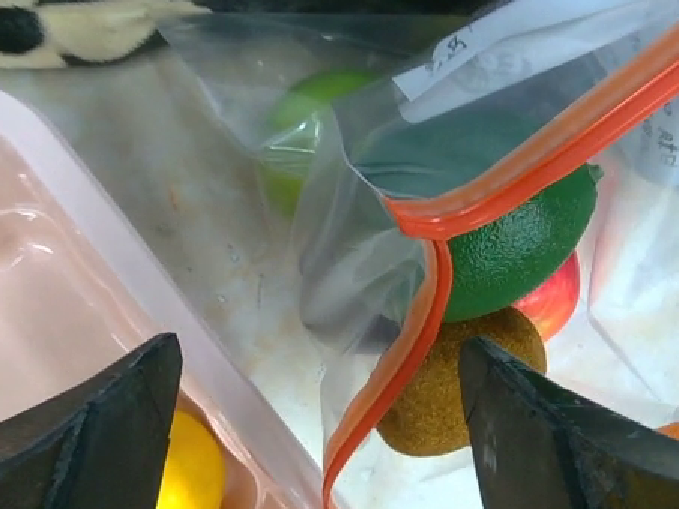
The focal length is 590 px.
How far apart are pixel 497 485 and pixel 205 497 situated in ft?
0.559

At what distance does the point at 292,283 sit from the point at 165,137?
10.4 centimetres

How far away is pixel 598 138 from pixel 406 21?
20.2 cm

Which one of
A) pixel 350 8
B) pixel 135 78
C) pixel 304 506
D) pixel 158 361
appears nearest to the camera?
pixel 158 361

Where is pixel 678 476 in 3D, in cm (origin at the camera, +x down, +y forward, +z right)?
(2.5, 6.5, 3.8)

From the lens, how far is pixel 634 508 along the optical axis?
0.067 m

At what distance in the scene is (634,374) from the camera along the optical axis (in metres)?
0.394

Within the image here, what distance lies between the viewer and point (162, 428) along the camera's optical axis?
13.3cm

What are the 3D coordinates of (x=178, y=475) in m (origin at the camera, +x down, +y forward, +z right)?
(0.093, 0.241, -0.068)

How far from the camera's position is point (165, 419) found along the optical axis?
0.446ft

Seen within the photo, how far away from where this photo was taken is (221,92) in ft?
1.062

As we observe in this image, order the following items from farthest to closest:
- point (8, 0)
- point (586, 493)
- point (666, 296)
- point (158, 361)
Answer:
point (666, 296) > point (8, 0) > point (158, 361) > point (586, 493)

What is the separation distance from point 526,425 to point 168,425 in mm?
83

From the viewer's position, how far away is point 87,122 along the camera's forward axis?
0.991 ft

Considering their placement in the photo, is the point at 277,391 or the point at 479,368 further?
the point at 277,391

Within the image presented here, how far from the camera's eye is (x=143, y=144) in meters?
0.310

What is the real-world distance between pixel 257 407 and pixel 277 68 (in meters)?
0.216

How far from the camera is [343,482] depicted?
0.327m

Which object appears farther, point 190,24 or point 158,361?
point 190,24

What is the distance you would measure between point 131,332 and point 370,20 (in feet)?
0.650

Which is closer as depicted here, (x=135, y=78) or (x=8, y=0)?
(x=8, y=0)

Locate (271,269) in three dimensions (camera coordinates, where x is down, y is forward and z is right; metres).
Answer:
(0.009, 0.325, -0.038)

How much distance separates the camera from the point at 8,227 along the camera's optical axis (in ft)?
0.939
